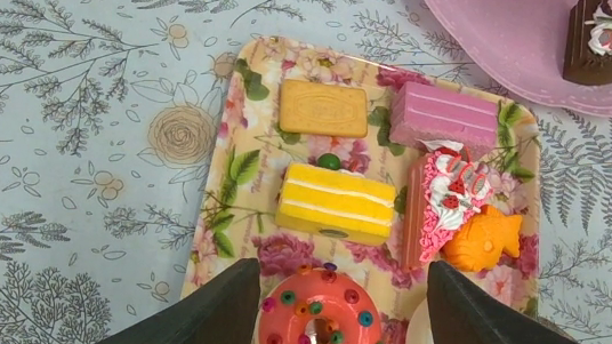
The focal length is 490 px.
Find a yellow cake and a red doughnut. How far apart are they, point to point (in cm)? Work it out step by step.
Yellow cake: pixel (336, 204), depth: about 27.6 cm
Red doughnut: pixel (319, 332), depth: about 25.7 cm
Gap across the image: about 6.8 cm
Depth gap = 27.6 - 25.7 = 1.9 cm
Straight-line distance = sqrt(gap across the image^2 + depth gap^2) = sqrt(6.8^2 + 1.9^2) = 7.1 cm
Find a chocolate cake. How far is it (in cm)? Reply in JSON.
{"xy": [596, 38], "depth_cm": 35.5}
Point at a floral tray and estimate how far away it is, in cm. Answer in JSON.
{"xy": [236, 181], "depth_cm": 29.5}
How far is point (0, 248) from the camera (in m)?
0.256
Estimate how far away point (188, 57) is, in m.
0.311
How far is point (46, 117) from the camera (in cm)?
27.9
